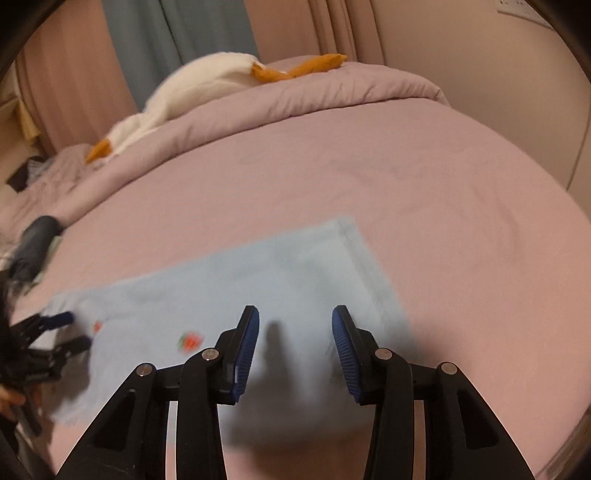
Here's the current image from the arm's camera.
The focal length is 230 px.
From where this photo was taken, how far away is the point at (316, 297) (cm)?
15.5 cm
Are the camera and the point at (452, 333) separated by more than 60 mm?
Yes
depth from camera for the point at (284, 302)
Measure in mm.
157 mm
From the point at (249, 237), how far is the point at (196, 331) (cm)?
9.7 cm
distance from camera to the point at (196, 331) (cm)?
15.7 cm
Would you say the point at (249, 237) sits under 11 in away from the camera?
Yes
